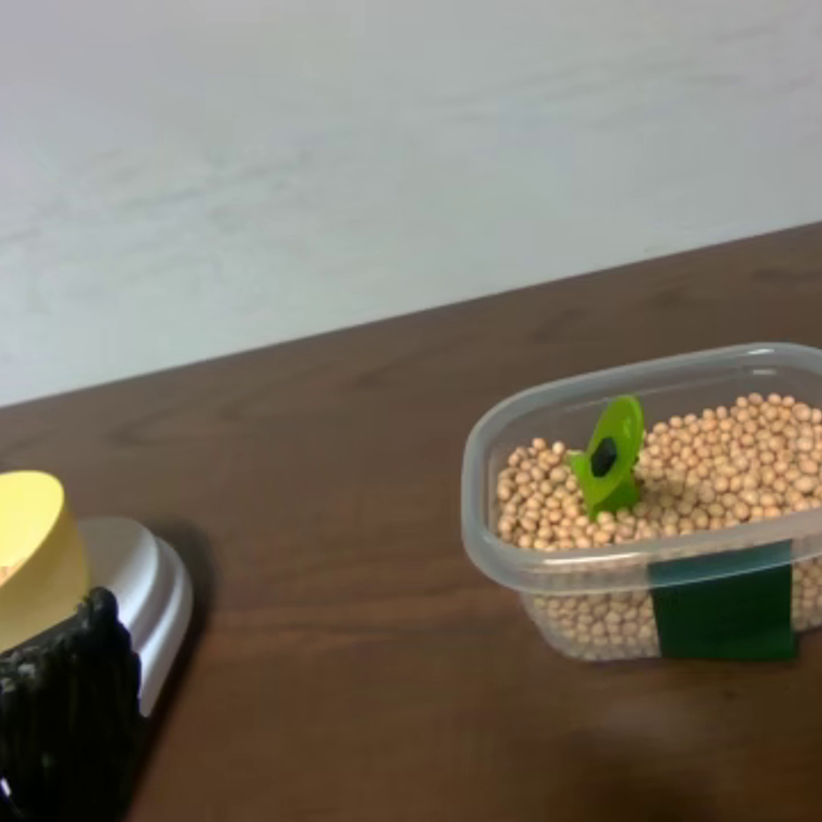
(1) How far must you still advance to be level with the white scale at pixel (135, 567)? Spell it out.
Solution: Twenty-two centimetres.
(2) How far to the left or right of where the gripper is pointing is the white scale? Spell it out.
Solution: Left: seventeen centimetres.
